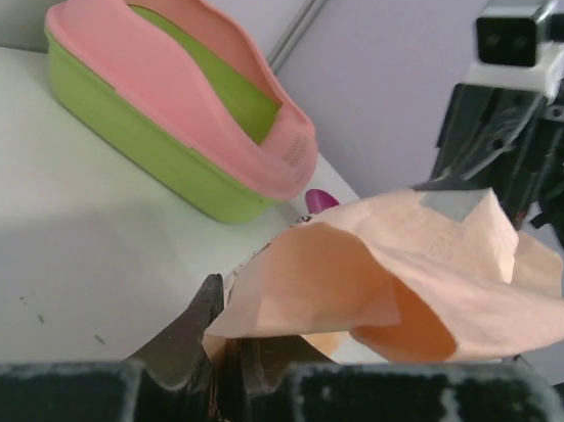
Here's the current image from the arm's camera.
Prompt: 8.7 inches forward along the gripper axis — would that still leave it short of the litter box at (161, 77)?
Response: yep

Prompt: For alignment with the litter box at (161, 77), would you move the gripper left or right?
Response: Hmm, left.

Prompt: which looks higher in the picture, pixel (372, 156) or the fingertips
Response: In the picture, pixel (372, 156) appears higher than the fingertips.

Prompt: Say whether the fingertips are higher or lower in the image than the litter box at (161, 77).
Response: The fingertips are lower in the image.

